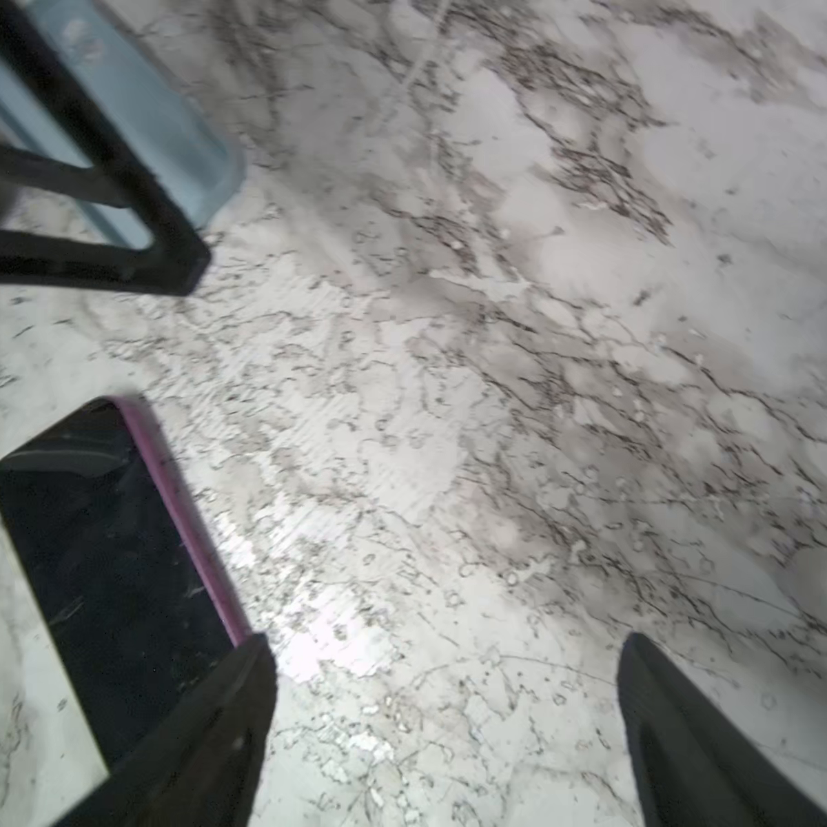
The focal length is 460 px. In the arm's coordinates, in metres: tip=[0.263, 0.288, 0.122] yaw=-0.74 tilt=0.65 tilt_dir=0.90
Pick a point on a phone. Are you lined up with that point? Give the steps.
Phone: at (138, 604)
Spot straight below the gripper: (459, 570)
Gap right in the picture ≈ -0.138 m
Gap up in the picture ≈ -0.012 m
Picture right, in the arm's axes = (cos(yaw), sin(yaw)) = (cos(-0.74), sin(-0.74)) = (0.738, -0.674)
Picture up, in the arm's axes = (-sin(yaw), cos(yaw)) = (0.674, 0.738)
Move = gap right × picture right + gap up × picture up = -0.138 × (0.738, -0.674) + (-0.012) × (0.674, 0.738) = (-0.110, 0.084) m
New position = tip + move = (0.263, 0.288) + (-0.110, 0.084) = (0.153, 0.372) m
Distance to move = √((-0.110)² + 0.084²) = 0.138 m
Lined up (within 0.02 m)? 0.138 ≥ 0.02, so no
